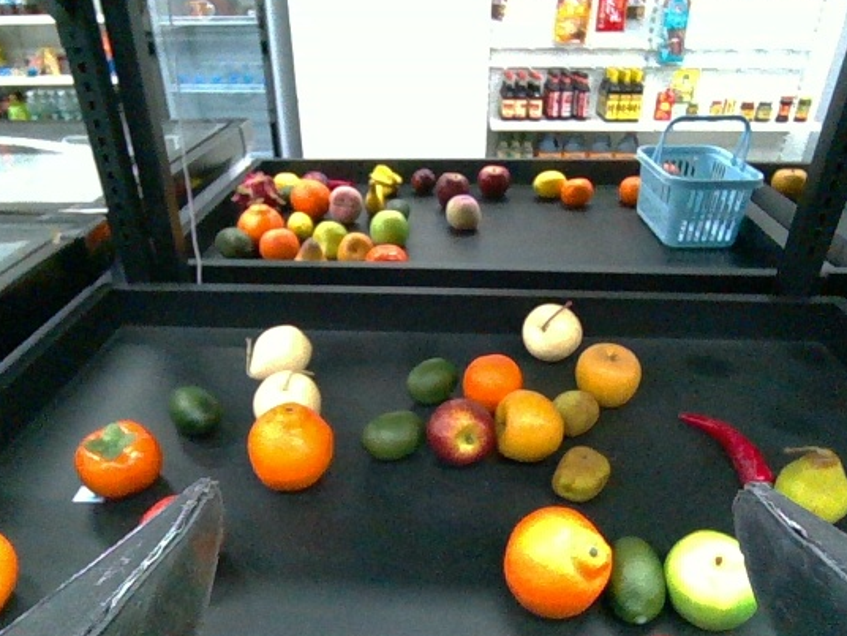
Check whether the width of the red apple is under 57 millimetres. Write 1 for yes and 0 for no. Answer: 0
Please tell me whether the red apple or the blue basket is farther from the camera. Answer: the blue basket
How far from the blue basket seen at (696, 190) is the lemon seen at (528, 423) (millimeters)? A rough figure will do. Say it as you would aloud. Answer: nine hundred two millimetres
